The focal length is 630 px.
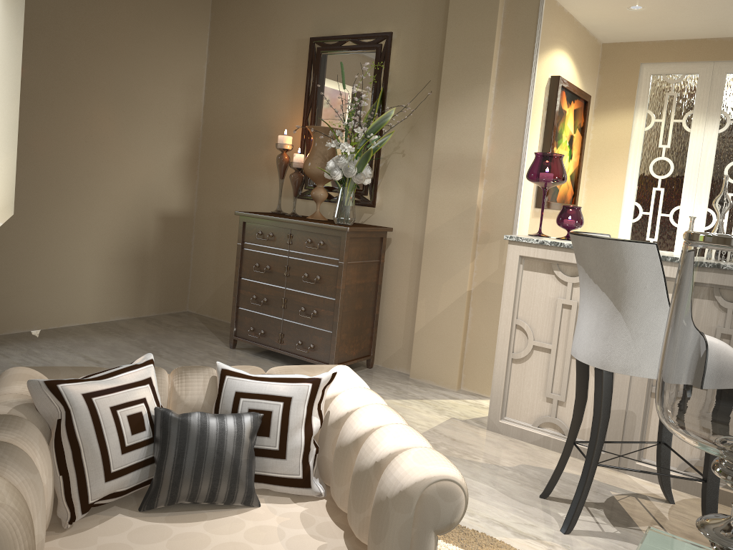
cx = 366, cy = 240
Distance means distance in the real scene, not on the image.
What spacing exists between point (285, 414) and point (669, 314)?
2.61ft

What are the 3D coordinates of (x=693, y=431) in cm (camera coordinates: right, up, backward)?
(42, -25, -82)

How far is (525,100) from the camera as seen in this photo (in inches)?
125

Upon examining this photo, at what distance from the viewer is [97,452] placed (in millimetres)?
1164

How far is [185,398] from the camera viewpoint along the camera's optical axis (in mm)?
1424

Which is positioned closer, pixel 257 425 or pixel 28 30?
pixel 257 425

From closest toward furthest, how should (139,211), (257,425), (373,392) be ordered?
(257,425) → (373,392) → (139,211)

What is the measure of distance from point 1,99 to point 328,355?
2.35m

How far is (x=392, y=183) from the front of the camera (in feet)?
11.9

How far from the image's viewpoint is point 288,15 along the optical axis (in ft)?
13.3

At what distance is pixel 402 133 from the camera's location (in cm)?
357

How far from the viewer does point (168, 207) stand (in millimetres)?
4368

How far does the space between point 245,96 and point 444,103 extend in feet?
5.11

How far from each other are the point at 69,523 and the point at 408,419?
189cm

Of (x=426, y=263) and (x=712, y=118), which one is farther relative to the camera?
(x=712, y=118)

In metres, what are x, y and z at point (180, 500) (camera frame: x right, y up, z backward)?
(-0.36, -0.50, -1.22)

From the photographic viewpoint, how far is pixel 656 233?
3.84m

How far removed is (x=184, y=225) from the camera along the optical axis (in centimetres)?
450

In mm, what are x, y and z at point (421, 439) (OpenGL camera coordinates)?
(105, -378, -1210)

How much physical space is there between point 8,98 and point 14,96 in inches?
2.8

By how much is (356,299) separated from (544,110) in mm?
1403

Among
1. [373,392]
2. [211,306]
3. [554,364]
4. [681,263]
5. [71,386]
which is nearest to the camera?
[681,263]

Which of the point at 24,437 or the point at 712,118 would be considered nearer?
the point at 24,437
